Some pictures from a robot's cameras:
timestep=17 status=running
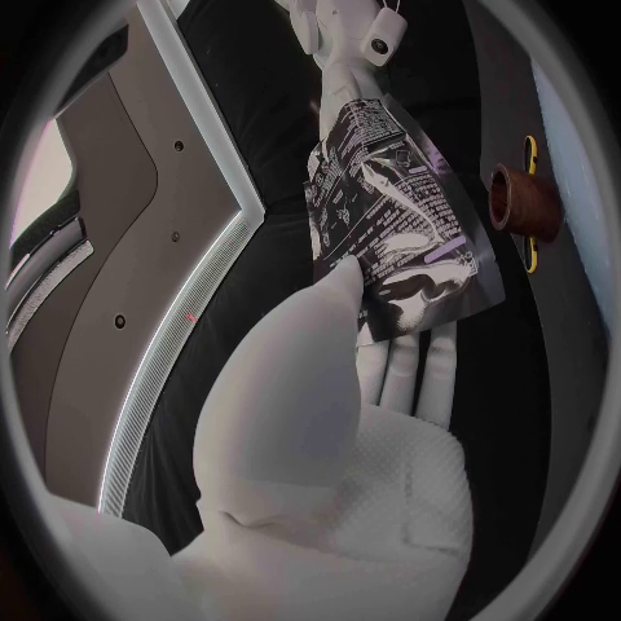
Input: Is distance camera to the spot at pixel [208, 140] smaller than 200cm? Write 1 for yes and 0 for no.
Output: 1
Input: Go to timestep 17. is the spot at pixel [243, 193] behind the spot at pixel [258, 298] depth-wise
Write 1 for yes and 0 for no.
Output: 1
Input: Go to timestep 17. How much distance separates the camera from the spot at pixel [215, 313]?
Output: 113.6cm
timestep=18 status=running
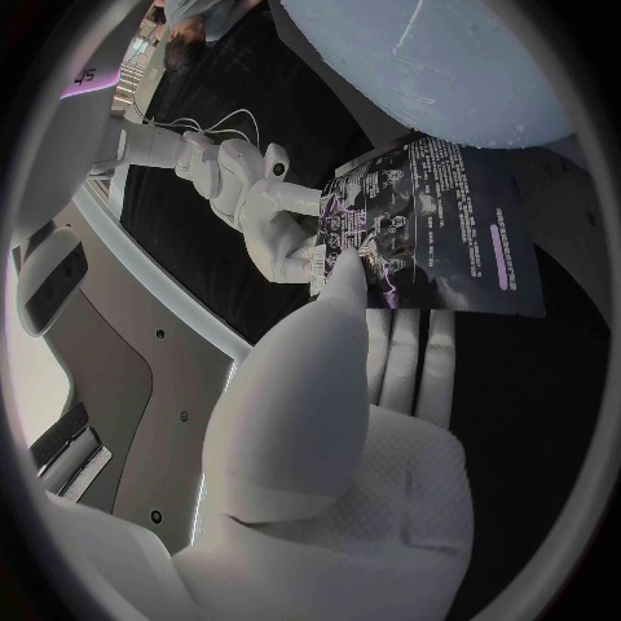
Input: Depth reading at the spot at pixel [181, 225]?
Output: 109.3cm
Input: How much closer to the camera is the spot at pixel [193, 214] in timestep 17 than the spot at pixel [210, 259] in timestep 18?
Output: 19.6cm
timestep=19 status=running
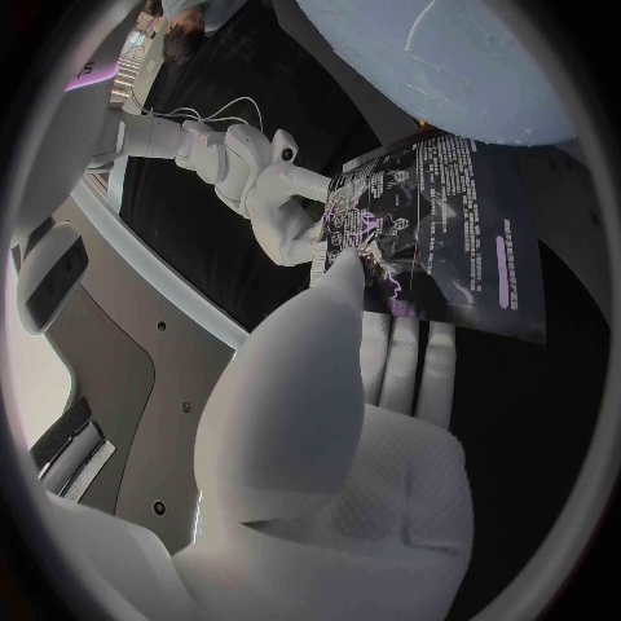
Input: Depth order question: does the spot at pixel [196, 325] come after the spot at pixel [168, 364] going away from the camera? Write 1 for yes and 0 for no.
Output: 1
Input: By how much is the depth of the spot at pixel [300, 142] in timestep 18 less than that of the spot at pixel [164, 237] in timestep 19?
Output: 32.8cm
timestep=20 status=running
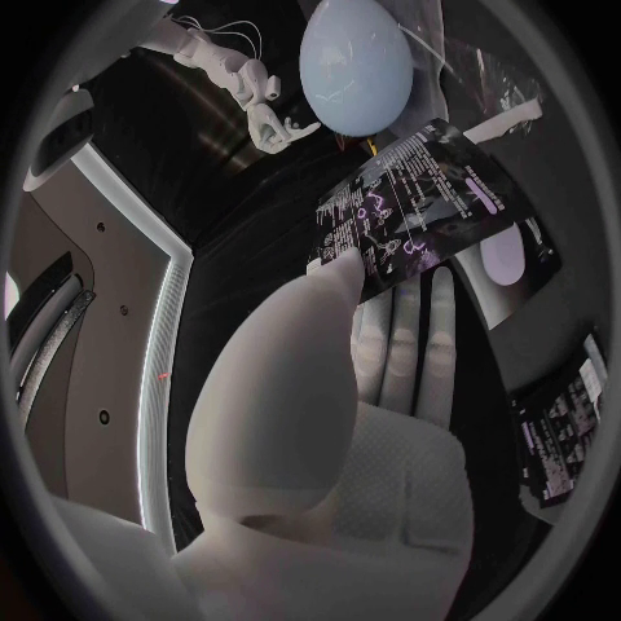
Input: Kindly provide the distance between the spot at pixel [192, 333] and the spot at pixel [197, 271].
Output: 52.7cm
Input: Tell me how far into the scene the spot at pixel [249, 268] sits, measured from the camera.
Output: 104.7cm
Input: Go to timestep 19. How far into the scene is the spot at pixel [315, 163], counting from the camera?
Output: 90.1cm
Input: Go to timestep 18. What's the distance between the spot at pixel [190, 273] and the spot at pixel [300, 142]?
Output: 122.8cm
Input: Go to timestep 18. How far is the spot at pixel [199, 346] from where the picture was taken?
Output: 131.0cm
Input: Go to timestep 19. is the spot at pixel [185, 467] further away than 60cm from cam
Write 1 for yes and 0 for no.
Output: 1
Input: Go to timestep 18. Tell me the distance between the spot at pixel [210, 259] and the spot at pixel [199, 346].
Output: 59.3cm
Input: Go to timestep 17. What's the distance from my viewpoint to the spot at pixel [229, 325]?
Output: 100.7cm
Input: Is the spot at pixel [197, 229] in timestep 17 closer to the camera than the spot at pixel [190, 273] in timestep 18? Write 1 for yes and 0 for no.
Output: 1
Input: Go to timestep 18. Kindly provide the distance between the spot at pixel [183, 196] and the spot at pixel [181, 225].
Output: 20.1cm
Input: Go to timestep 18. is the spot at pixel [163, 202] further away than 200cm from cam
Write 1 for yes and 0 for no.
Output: 0
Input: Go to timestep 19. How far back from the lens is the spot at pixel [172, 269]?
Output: 130.8cm
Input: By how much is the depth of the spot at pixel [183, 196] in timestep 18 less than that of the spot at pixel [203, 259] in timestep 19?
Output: 31.3cm
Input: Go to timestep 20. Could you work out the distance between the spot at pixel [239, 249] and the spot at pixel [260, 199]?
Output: 34.1cm
